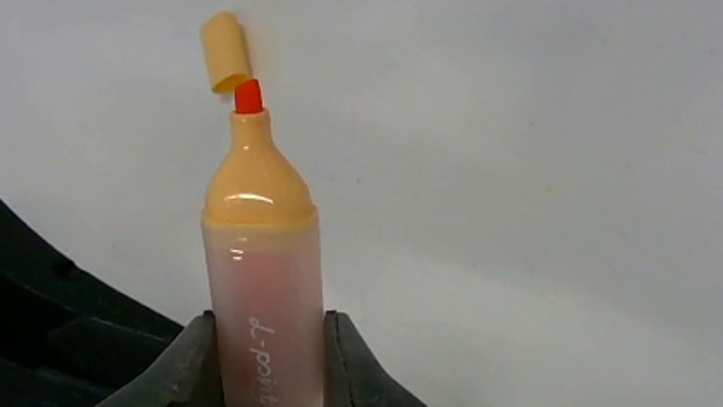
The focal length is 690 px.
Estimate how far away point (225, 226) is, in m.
0.134
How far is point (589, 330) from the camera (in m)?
0.240
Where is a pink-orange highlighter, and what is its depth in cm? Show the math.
Location: (257, 212)
Endpoints: (209, 280), (319, 269)
Apparent span = sqrt((319 - 209)^2 + (280 - 269)^2) = 111 px
Actual span: about 2.3 cm
Distance from the camera = focal length * actual span / apparent span = 690 * 2.3 / 111 = 14.3 cm
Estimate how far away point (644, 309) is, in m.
0.228
